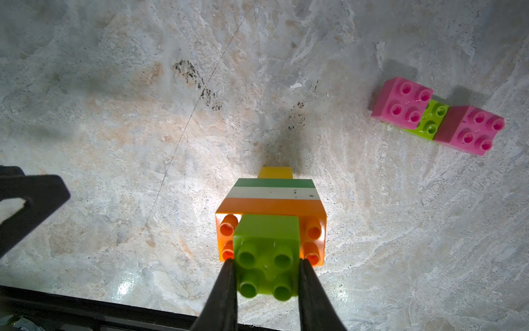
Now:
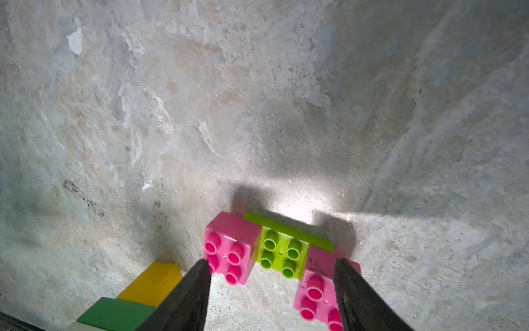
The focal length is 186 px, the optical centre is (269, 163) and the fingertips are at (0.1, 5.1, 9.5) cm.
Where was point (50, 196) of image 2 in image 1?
[140, 76]
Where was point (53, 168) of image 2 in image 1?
[169, 43]
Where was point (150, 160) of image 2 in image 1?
[315, 61]
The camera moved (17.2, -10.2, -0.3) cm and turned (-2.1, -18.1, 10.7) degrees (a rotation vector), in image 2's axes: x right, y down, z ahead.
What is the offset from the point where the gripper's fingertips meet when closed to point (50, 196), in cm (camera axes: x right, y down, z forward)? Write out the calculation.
Match in image 1: (140, 76)
Lens distortion: small
Without the rotation = (140, 76) rotated by (2.1, 18.1, -10.7) degrees = (200, 99)
Shift in x = 200 - 50 = 150 px
Pixels from centre = 200 - 269 = -69 px
Depth = (focal length · move right - pixels from centre · move ahead) / shift = (186 · 17.2 - (-69) · (-0.3)) / 150 = (3199.2 - 20.7) / 150 = 3178.5 / 150 = 21.2 cm
Right of the camera ≈ -24.9 cm
Down from the camera ≈ 3.6 cm
From the fingertips = (right, down, depth) - fingertips = (-24.9, 3.6, 21.2) - (0.1, 5.1, 9.5) = (-25.0, -1.5, 11.7) cm
Between the fingers? no
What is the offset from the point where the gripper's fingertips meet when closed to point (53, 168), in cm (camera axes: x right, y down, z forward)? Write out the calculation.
Match in image 1: (169, 43)
Lens distortion: small
Without the rotation = (169, 43) rotated by (2.1, 18.1, -10.7) degrees = (216, 62)
Shift in x = 216 - 53 = 163 px
Pixels from centre = 216 - 269 = -53 px
Depth = (focal length · move right - pixels from centre · move ahead) / shift = (186 · 17.2 - (-53) · (-0.3)) / 163 = (3199.2 - 15.9) / 163 = 3183.3 / 163 = 19.5 cm
Right of the camera = (x - centre x) · depth / focal length = (53 - 269) · 19.5 / 186 = -22.6 cm
Down from the camera = (y - centre y) · depth / focal length = (168 - 163) · 19.5 / 186 = 0.5 cm
From the fingertips = (right, down, depth) - fingertips = (-22.6, 0.5, 19.5) - (0.1, 5.1, 9.5) = (-22.7, -4.6, 10.0) cm
Between the fingers? no
